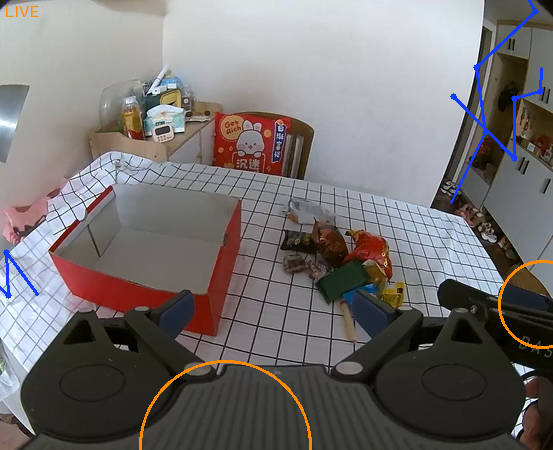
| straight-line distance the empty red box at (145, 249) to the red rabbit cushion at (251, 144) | 835 millimeters |
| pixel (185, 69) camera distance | 1099 millimeters |
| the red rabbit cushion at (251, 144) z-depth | 1163 millimeters |
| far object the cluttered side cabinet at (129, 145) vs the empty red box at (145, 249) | The cluttered side cabinet |
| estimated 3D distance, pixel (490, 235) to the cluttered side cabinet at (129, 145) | 2854 millimeters |
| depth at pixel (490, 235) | 1874 millimeters |
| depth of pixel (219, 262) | 341 millimeters |
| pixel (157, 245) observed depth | 482 millimeters |
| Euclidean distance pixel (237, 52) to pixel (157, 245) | 1059 millimeters |
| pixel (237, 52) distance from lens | 1036 millimeters |
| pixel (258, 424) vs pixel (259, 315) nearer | Pixel (258, 424) |
